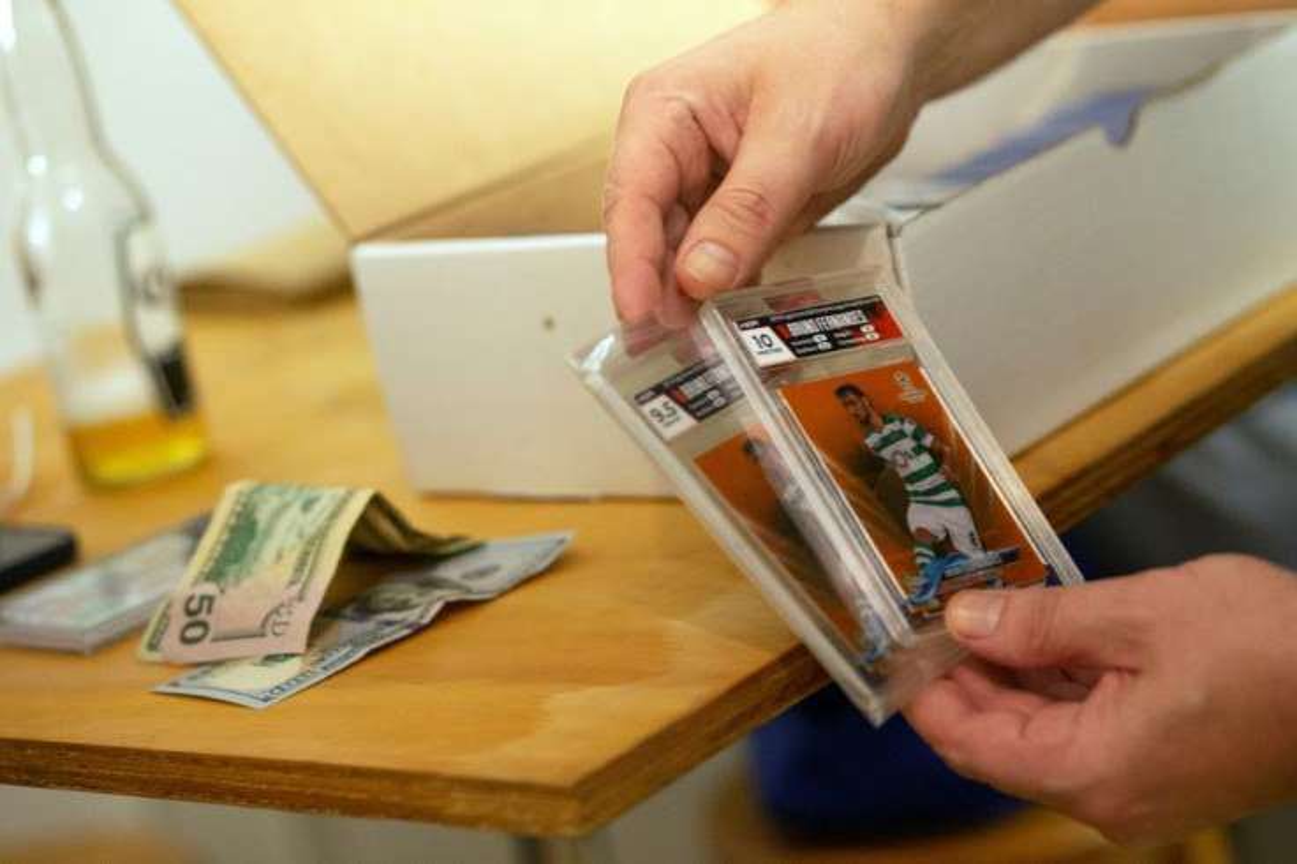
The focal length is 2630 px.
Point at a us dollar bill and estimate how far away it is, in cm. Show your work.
Location: (372, 621)
Edges: (154, 692), (570, 533)
Size in the image = sqrt((570 - 154)^2 + (692 - 533)^2) = 445 px
Actual size ≈ 15.3 cm
Distance = focal length * actual size / size in the image = 2630 * 15.3 / 445 = 90.4 cm
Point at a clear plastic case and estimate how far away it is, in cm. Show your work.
Location: (758, 506)
Edges: (617, 334), (906, 697)
Size in the image = sqrt((906 - 617)^2 + (697 - 334)^2) = 464 px
Actual size ≈ 14.4 cm
Distance = focal length * actual size / size in the image = 2630 * 14.4 / 464 = 81.6 cm
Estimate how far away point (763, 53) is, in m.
0.910
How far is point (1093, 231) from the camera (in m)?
1.011
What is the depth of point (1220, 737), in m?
0.786
